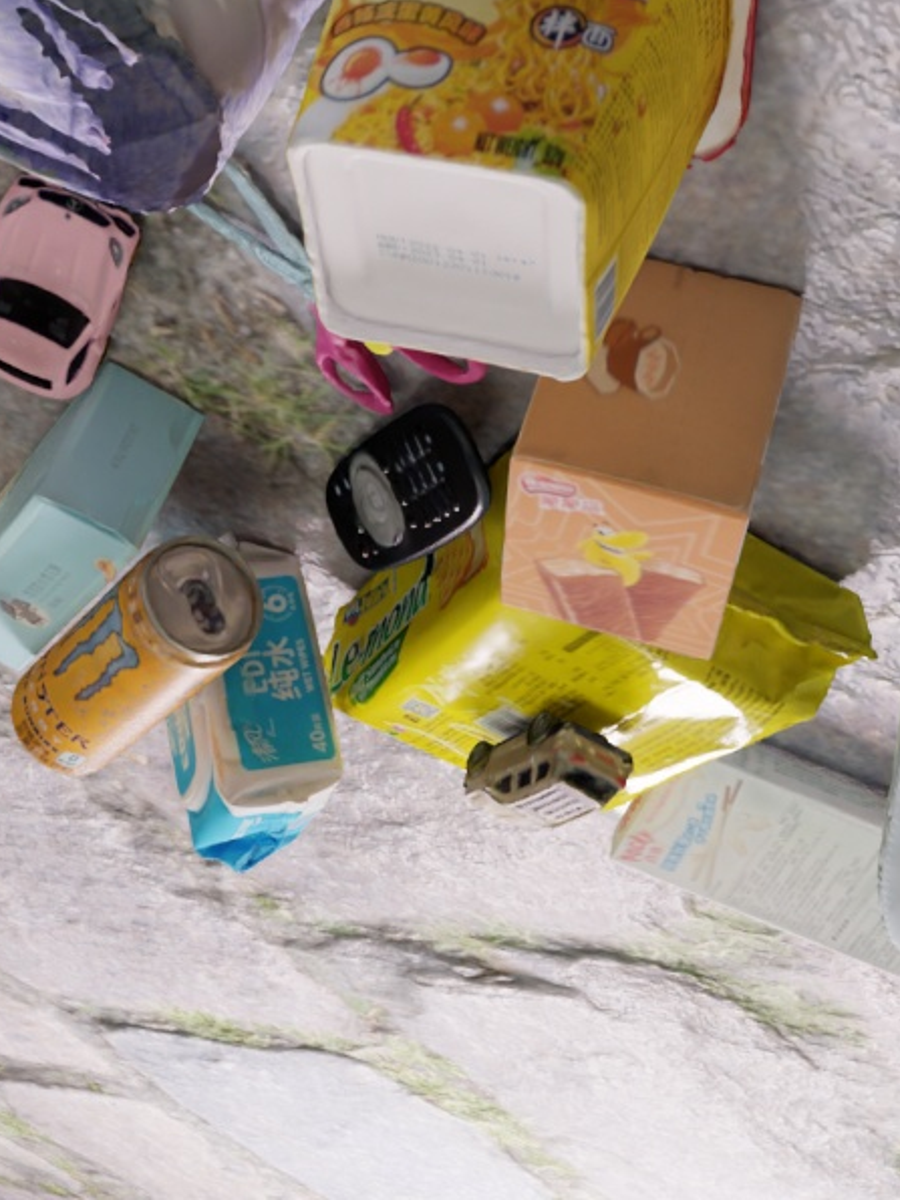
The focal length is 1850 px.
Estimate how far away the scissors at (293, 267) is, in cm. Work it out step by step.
Edge pixels: (222, 170), (477, 382)
True span across the line of sight: about 12.3 cm
Span in pixels = sqrt((477 - 222)^2 + (382 - 170)^2) = 332 px
Depth = focal length * true span / span in pixels = 1850 * 12.3 / 332 = 68.5 cm
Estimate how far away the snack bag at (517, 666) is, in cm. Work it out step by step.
Edge pixels: (373, 575), (814, 715)
True span across the line of sight: about 19.8 cm
Span in pixels = sqrt((814 - 373)^2 + (715 - 575)^2) = 463 px
Depth = focal length * true span / span in pixels = 1850 * 19.8 / 463 = 79.1 cm
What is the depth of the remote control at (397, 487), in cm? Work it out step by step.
Edge pixels: (334, 530), (477, 448)
True span across the line of sight: about 6.5 cm
Span in pixels = sqrt((477 - 334)^2 + (530 - 448)^2) = 165 px
Depth = focal length * true span / span in pixels = 1850 * 6.5 / 165 = 72.9 cm
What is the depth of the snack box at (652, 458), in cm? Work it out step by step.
Edge pixels: (685, 264), (594, 630)
True span across the line of sight: about 12.8 cm
Span in pixels = sqrt((685 - 594)^2 + (630 - 264)^2) = 377 px
Depth = focal length * true span / span in pixels = 1850 * 12.8 / 377 = 62.8 cm
